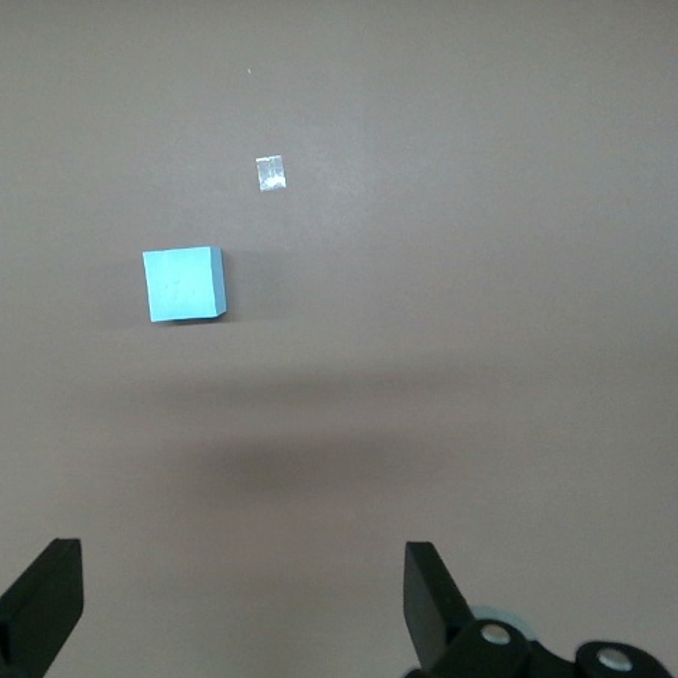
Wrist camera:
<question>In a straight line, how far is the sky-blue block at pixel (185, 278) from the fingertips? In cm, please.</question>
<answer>33.5</answer>
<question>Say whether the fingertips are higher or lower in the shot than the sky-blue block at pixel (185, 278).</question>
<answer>lower</answer>
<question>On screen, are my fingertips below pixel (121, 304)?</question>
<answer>yes</answer>
